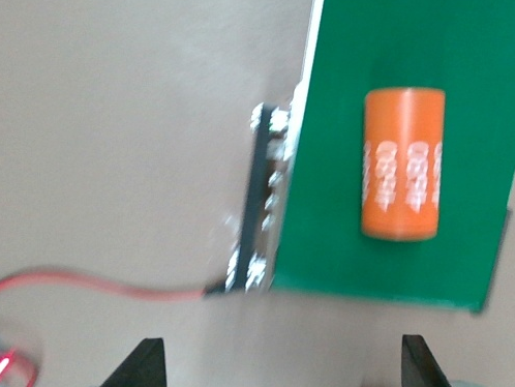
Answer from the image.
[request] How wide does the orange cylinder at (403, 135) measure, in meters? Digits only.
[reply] 0.045
